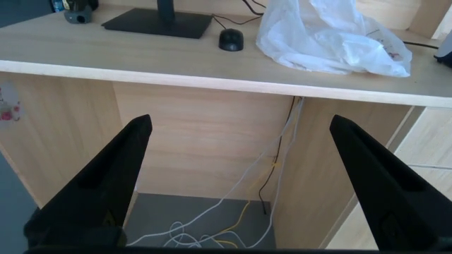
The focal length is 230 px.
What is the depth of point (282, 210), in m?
1.01
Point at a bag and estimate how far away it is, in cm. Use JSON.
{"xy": [318, 36], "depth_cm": 36.8}
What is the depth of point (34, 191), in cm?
55.2
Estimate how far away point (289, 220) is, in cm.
91.9
